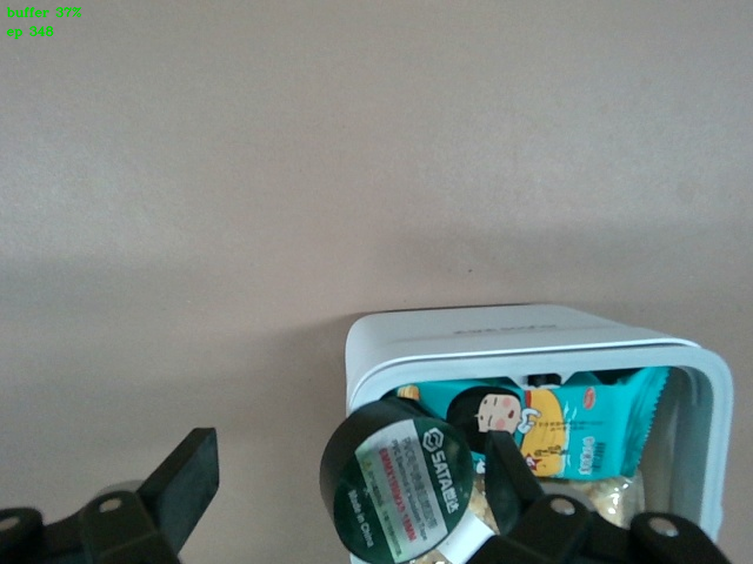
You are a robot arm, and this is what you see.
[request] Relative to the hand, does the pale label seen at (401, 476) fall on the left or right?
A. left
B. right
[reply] B
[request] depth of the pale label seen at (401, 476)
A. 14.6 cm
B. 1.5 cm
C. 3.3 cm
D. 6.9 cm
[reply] A
